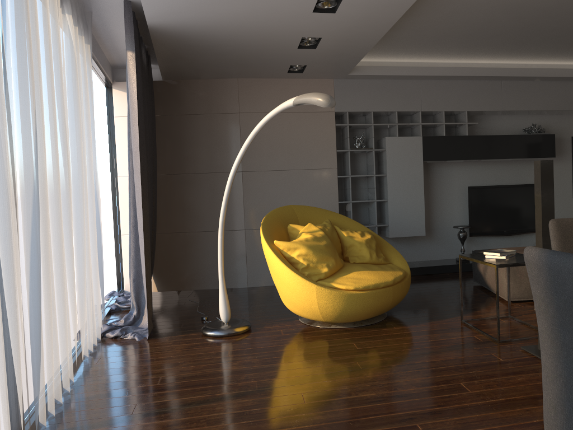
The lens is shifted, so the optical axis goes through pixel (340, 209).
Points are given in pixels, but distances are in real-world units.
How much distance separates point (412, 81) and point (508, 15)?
1.83 metres

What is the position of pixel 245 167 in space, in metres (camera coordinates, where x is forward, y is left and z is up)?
(5.88, 1.14, 0.51)

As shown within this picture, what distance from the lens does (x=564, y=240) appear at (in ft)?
7.03

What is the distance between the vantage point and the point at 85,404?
2726 mm

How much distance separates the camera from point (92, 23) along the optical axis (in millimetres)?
4087

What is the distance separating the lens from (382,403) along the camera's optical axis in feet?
8.48

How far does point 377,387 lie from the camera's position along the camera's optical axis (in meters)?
2.80

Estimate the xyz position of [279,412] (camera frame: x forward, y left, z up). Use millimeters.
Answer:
(2526, 315, -1040)

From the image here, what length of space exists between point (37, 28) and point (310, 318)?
8.60 feet

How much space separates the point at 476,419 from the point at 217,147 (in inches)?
175

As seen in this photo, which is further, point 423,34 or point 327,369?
point 423,34

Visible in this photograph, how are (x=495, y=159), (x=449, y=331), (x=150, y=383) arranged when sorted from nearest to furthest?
(x=150, y=383), (x=449, y=331), (x=495, y=159)

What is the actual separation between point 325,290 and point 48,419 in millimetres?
1885

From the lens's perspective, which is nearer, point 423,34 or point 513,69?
point 423,34

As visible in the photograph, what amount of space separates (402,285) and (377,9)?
224 cm

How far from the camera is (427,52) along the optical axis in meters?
5.75

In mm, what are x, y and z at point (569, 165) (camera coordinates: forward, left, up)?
(7213, -3360, 654)

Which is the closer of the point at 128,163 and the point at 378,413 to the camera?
the point at 378,413

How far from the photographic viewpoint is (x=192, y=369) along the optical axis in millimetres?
3214

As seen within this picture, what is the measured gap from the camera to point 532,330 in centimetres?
377

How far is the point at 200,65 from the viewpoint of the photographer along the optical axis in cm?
519

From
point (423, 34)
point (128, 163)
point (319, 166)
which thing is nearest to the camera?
point (128, 163)

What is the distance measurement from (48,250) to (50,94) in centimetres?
89
